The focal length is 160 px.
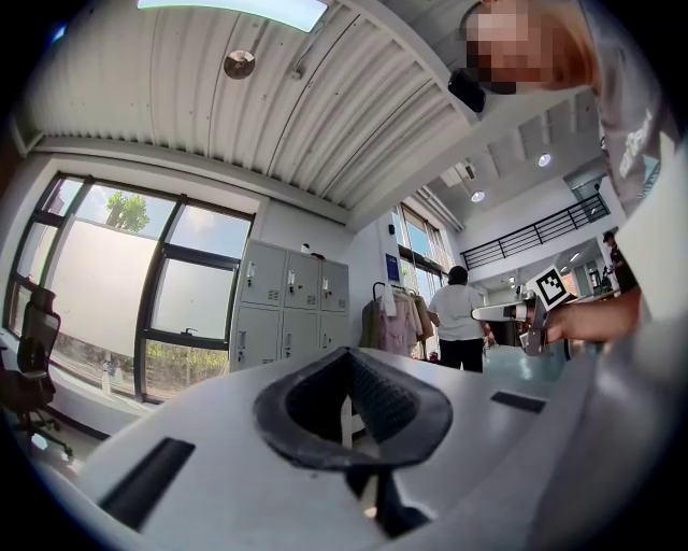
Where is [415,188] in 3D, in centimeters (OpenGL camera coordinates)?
(80.0, 95.1, -166.8)

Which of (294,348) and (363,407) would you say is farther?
(294,348)

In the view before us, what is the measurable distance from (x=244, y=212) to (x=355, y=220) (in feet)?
4.83

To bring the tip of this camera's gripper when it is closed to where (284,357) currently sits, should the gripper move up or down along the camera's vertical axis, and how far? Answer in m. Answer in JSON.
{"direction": "down", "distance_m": 0.516}

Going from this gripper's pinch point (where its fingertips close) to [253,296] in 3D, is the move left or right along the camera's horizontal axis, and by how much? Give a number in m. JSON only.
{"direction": "left", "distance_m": 0.609}

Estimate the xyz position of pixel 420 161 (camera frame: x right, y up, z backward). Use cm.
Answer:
(78.1, 114.2, -141.8)

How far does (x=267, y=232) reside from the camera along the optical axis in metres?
1.63

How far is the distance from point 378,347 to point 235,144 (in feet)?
8.52

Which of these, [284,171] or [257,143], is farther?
[284,171]

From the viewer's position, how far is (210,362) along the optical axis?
117.7 cm

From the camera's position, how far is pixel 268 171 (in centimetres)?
161.4

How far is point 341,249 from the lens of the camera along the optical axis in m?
2.16

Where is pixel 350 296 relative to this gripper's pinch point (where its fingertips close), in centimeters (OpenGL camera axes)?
(5.5, -25.7, -187.9)

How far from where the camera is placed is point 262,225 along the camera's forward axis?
5.327 feet

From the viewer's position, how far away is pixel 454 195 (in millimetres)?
5179

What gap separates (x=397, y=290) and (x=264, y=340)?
1.82 m

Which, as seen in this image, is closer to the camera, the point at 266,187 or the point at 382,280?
the point at 266,187

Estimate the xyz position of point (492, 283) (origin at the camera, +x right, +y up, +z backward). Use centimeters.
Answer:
(627.2, -51.9, -553.4)

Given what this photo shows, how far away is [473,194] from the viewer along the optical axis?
4611 millimetres

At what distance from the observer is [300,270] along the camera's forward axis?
1.23 meters

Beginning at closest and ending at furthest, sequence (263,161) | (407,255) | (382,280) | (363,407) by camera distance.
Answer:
1. (363,407)
2. (263,161)
3. (382,280)
4. (407,255)

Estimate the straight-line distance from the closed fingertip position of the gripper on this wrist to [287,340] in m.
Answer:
1.07

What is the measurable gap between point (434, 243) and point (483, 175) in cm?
320.1

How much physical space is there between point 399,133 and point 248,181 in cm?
166.5

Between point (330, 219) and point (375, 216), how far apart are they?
632mm

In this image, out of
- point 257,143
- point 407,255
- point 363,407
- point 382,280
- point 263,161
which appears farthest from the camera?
point 407,255

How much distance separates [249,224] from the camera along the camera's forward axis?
6.104 feet
